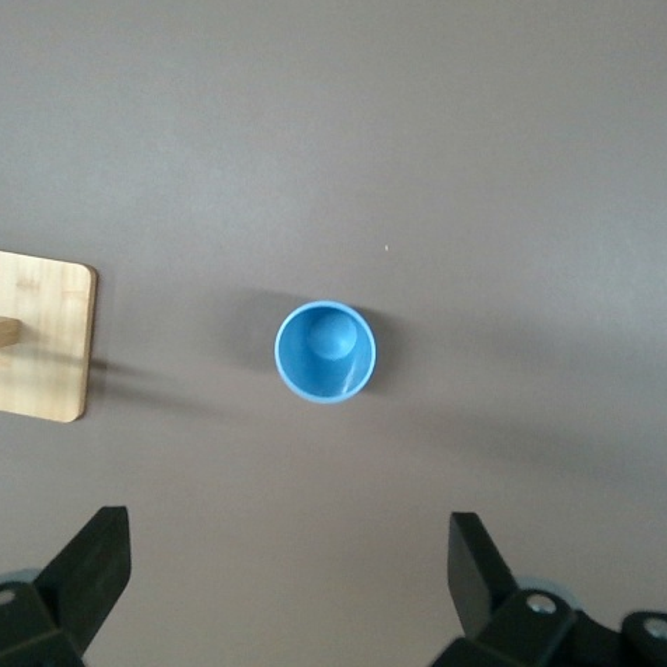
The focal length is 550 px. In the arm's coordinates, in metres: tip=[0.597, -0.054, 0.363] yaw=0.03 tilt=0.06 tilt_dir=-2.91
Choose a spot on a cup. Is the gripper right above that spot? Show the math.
Cup: pixel (324, 352)
Spot straight below the gripper: (334, 367)
Gap right in the image ~ -0.011 m
Gap up in the image ~ 0.010 m
Image right, in the arm's axes = (cos(yaw), sin(yaw)) = (cos(0.03), sin(0.03)) = (1.000, 0.030)
Image up, in the arm's axes = (-sin(yaw), cos(yaw)) = (-0.030, 1.000)
Move = gap right * image right + gap up * image up = -0.011 * (1.000, 0.030) + 0.010 * (-0.030, 1.000) = (-0.011, 0.010) m
New position = tip + move = (0.597, -0.054) + (-0.011, 0.010) = (0.586, -0.044) m
Length of the move = sqrt((-0.011)**2 + 0.010**2) = 0.015 m
Lined up (within 0.02 m)? 0.015 < 0.02, so yes
